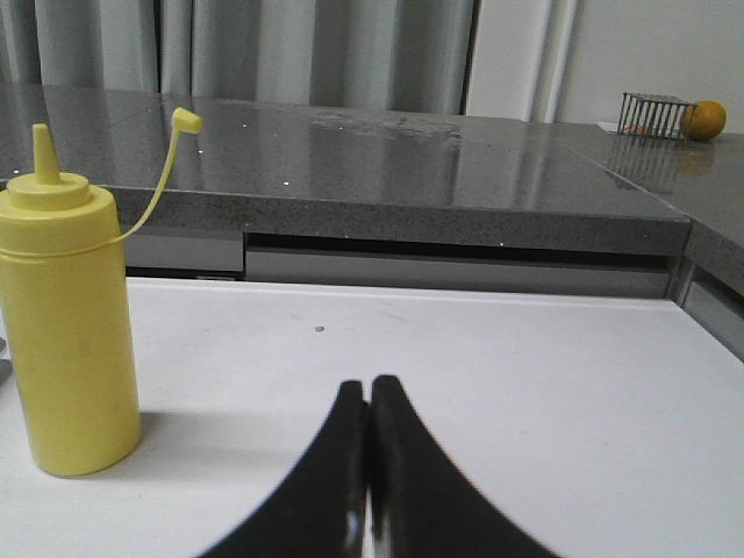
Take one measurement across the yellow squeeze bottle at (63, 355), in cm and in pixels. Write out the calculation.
True size ≈ 16.7 cm
Edges: (47, 471), (88, 184)
Size in the image = √((88 - 47)² + (471 - 184)²) = 290 px
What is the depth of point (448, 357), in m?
0.489
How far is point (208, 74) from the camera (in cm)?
110.5
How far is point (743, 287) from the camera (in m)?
0.516
